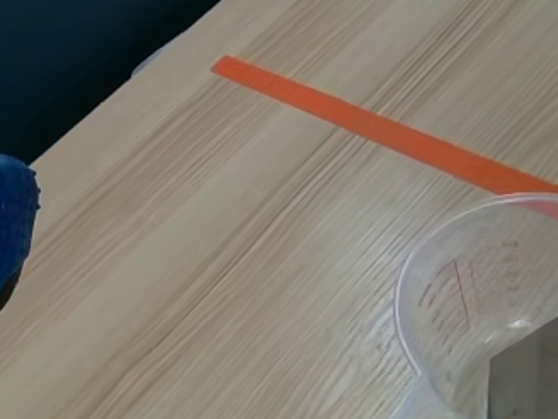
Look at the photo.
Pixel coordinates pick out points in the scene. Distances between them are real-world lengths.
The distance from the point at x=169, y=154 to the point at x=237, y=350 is 173mm.
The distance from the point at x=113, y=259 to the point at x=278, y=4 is 262mm.
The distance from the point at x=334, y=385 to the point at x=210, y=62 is 297mm.
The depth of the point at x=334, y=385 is 327mm.
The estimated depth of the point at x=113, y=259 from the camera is 421mm.
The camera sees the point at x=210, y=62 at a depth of 529mm.
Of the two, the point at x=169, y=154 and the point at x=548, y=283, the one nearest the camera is the point at x=548, y=283.
